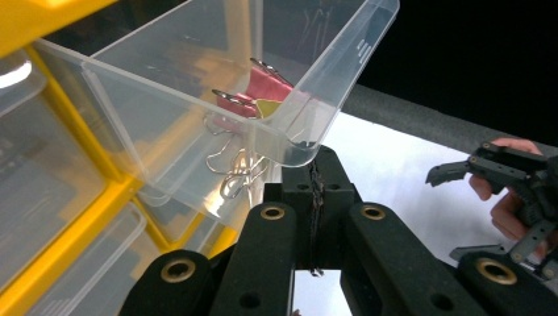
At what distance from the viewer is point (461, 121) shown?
1311mm

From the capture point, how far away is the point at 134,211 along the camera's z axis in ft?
0.54

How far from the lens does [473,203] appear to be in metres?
0.40

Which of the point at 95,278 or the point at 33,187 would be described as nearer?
the point at 33,187

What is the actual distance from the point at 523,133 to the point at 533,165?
1.24 metres

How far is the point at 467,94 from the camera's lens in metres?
1.18

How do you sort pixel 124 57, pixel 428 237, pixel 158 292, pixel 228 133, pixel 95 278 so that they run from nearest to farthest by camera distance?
pixel 158 292 < pixel 228 133 < pixel 124 57 < pixel 95 278 < pixel 428 237

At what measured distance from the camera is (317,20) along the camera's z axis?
16.9 centimetres

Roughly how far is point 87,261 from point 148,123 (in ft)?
0.30

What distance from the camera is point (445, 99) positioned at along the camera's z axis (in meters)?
1.25

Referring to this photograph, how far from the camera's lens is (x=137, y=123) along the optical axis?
0.10 metres

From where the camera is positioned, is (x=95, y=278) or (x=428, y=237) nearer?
(x=95, y=278)

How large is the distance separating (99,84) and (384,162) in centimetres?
41.7

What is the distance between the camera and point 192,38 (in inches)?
5.22

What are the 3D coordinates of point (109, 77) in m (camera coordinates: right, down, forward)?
(-0.053, -0.026, 0.090)

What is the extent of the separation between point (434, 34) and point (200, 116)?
1228mm

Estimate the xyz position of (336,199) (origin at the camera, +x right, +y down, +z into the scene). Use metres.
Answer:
(0.016, 0.012, 0.081)
